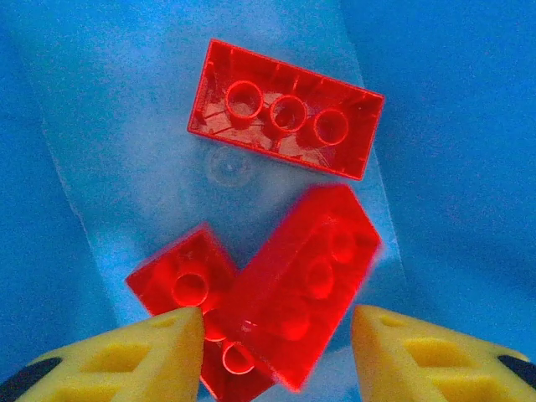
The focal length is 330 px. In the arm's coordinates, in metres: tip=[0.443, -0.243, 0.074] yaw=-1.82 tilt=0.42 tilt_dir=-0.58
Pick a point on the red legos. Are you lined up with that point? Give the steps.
Red legos: pixel (306, 285)
Spot straight below the gripper: (273, 315)
Error right in the picture ≈ 0.012 m
Error up in the picture ≈ 0.007 m
Picture right, in the arm's axes = (cos(yaw), sin(yaw)) = (cos(-1.82), sin(-1.82)) = (-0.247, -0.969)
Picture up, in the arm's axes = (-sin(yaw), cos(yaw)) = (0.969, -0.247)
Move = error right × picture right + error up × picture up = 0.012 × (-0.247, -0.969) + 0.007 × (0.969, -0.247) = (0.004, -0.013) m
Target = tip + move = (0.443, -0.243) + (0.004, -0.013) = (0.447, -0.256) m
Length of the move = √(0.004² + (-0.013)²) = 0.014 m
Lined up (within 0.02 m)? 0.014 < 0.02, so yes
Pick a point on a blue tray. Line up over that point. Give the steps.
Blue tray: pixel (452, 126)
Spot straight below the gripper: (273, 315)
Error right in the picture ≈ 0.053 m
Error up in the picture ≈ 0.057 m
Picture right, in the arm's axes = (cos(yaw), sin(yaw)) = (cos(-1.82), sin(-1.82)) = (-0.247, -0.969)
Picture up, in the arm's axes = (-sin(yaw), cos(yaw)) = (0.969, -0.247)
Move = error right × picture right + error up × picture up = 0.053 × (-0.247, -0.969) + 0.057 × (0.969, -0.247) = (0.042, -0.065) m
Target = tip + move = (0.443, -0.243) + (0.042, -0.065) = (0.485, -0.308) m
Length of the move = √(0.042² + (-0.065)²) = 0.077 m
Already lined up (within 0.02 m)? 0.077 ≥ 0.02, so no
